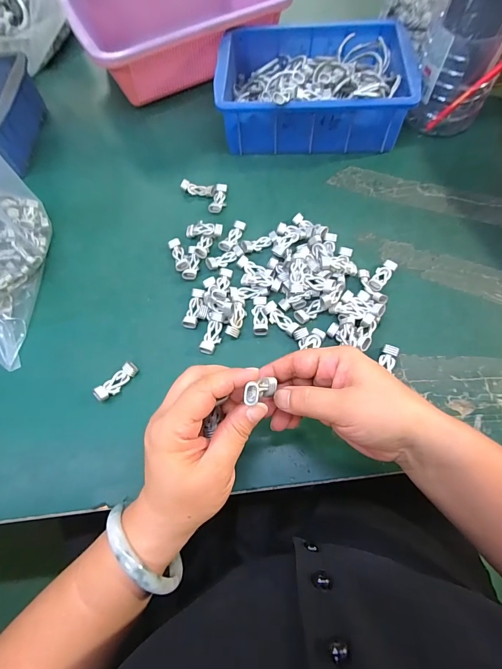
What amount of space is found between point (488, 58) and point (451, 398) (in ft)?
1.316

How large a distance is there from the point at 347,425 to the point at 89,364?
0.863 ft

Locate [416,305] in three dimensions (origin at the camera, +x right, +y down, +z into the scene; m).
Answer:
(0.173, -0.030, 0.358)

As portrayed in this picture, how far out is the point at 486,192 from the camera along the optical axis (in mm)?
417

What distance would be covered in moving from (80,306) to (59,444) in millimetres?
149

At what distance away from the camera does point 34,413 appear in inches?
13.01

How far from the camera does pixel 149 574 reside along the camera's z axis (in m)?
0.214

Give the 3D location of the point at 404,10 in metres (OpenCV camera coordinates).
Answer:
(0.202, -0.428, 0.449)

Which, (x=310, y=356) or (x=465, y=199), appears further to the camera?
(x=465, y=199)

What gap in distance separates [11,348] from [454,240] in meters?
0.499

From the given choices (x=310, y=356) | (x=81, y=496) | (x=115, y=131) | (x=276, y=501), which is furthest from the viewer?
(x=115, y=131)

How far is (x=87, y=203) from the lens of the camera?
1.454ft

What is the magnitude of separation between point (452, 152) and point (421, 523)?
457mm

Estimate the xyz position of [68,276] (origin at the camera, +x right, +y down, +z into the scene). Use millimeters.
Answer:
(-213, -67, 399)

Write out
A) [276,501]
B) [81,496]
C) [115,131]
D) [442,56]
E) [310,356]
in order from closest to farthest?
[310,356], [81,496], [276,501], [442,56], [115,131]

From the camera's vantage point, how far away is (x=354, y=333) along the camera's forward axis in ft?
1.077

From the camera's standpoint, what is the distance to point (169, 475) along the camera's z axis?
0.684 ft

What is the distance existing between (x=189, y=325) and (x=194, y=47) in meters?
0.416

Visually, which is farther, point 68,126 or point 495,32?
point 68,126

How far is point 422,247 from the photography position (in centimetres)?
39.0

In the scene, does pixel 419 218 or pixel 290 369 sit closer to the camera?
pixel 290 369

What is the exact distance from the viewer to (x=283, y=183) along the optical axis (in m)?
0.441

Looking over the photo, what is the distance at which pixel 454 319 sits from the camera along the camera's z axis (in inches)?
13.86
